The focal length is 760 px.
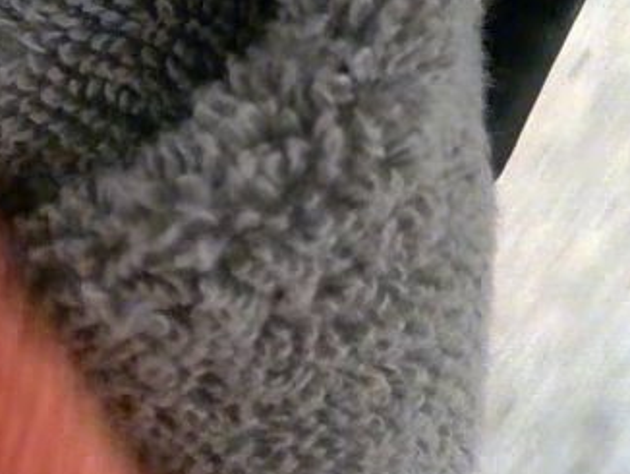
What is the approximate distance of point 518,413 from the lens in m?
0.479

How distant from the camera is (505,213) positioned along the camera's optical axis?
49.9cm

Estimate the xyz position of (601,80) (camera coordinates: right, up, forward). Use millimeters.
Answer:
(186, 103, 513)

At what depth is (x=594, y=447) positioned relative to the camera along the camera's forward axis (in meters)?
0.477

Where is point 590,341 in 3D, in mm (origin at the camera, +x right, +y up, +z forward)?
(164, -62, 487)

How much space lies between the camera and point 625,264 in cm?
49.4

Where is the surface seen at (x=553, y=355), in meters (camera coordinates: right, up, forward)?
(0.142, -0.070, 0.485)

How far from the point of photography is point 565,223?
1.633 feet

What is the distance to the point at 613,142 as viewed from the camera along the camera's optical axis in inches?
19.96

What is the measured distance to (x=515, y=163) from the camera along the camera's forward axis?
1.656 ft

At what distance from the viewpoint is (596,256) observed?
495 millimetres

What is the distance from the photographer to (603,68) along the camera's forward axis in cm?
51.5
